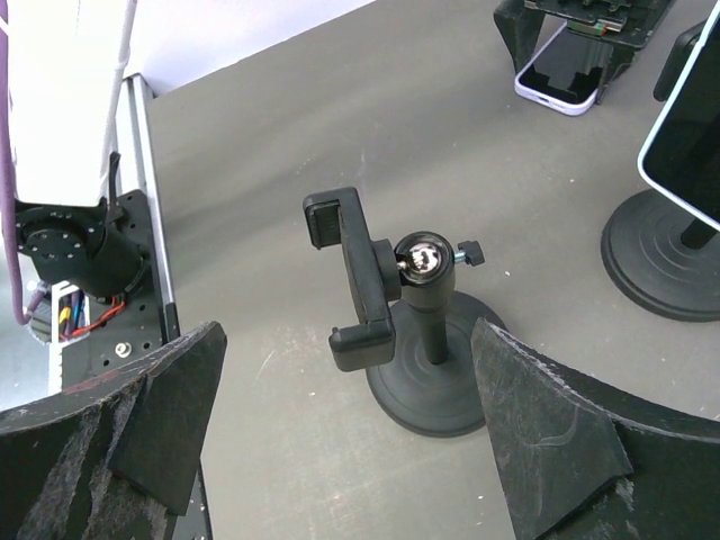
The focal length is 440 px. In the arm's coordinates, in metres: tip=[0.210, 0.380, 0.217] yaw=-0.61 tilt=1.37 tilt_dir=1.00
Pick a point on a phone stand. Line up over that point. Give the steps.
Phone stand: pixel (411, 345)
Spot straight below the gripper: (355, 345)
Error right in the image ≈ 0.010 m
Error up in the image ≈ 0.059 m
Image right, in the arm's axes = (cos(yaw), sin(yaw)) = (cos(-0.61), sin(-0.61)) = (0.820, -0.573)
Image up, in the arm's axes = (-sin(yaw), cos(yaw)) = (0.573, 0.820)
Move = error right * image right + error up * image up = 0.010 * (0.820, -0.573) + 0.059 * (0.573, 0.820) = (0.042, 0.043) m
Goal = tip + move = (0.210, 0.380) + (0.042, 0.043) = (0.252, 0.423) m
Length of the move = sqrt(0.042^2 + 0.043^2) = 0.060 m
Already lined up (within 0.02 m)? 0.060 >= 0.02, so no
